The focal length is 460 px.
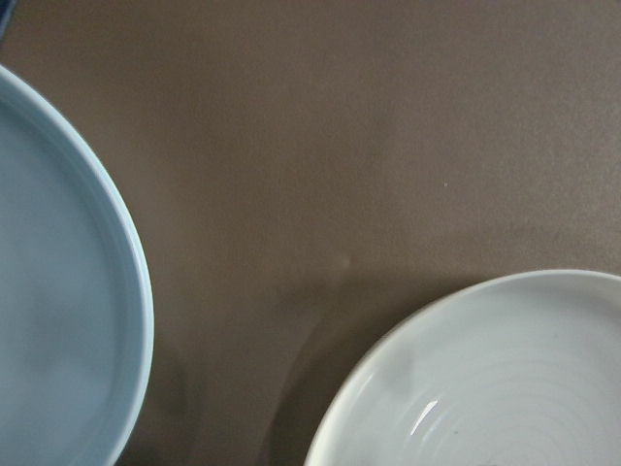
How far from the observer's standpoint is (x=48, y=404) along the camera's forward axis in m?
0.155

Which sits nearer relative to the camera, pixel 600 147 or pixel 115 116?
pixel 115 116

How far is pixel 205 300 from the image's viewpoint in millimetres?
163

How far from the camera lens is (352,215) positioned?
0.543ft

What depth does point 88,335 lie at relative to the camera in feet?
0.503

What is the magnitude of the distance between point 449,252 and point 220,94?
10.0cm

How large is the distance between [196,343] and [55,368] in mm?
47

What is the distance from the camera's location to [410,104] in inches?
6.44

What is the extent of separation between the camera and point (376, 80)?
161 millimetres

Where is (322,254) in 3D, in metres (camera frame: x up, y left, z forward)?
(-0.005, -0.005, 0.166)

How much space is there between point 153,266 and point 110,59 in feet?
0.230

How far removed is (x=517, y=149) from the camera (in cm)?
17.0

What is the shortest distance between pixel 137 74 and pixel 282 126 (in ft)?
0.167

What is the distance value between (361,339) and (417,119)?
0.273 feet

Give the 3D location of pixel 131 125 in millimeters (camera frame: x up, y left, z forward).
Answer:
(39, 60, 153)

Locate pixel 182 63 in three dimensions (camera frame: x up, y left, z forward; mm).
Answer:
(60, 43, 153)

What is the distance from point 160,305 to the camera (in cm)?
16.1

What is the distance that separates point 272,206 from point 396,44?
72mm

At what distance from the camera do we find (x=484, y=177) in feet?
0.557
